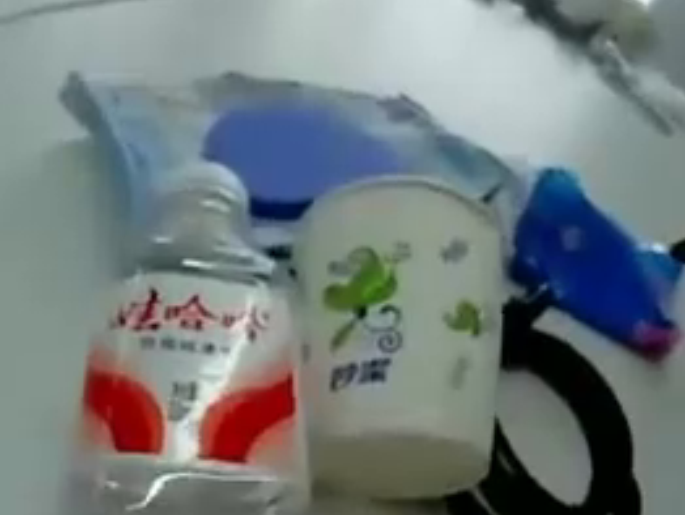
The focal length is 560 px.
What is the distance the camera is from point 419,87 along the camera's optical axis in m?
0.42

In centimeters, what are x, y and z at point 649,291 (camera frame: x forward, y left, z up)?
(30.8, -19.4, -1.4)

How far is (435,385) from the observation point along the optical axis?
0.13m

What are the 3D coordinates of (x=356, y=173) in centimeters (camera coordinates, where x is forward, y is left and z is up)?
(26.9, -0.8, 4.0)

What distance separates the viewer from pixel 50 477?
12.7cm

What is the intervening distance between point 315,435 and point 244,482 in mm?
36

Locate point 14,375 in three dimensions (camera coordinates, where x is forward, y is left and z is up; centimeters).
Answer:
(14.3, 9.8, -3.4)

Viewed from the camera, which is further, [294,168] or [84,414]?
[294,168]

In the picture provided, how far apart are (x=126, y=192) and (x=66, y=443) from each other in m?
0.10

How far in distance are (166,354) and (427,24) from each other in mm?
570

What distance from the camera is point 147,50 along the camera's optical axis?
0.32m

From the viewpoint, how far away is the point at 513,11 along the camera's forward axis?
939mm

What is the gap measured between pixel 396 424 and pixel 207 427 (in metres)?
0.05

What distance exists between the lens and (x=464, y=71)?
50.4cm

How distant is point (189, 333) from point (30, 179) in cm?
14.0

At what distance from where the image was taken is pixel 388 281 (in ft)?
0.49

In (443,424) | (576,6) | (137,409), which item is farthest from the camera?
(576,6)

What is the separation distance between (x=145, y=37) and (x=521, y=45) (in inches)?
22.64

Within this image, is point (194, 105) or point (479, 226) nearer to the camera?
point (479, 226)

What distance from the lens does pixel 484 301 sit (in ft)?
0.51

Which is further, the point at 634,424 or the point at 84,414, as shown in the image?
the point at 634,424

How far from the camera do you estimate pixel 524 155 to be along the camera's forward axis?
41.0 cm

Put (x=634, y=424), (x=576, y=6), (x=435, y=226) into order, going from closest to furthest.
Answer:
(x=435, y=226) < (x=634, y=424) < (x=576, y=6)
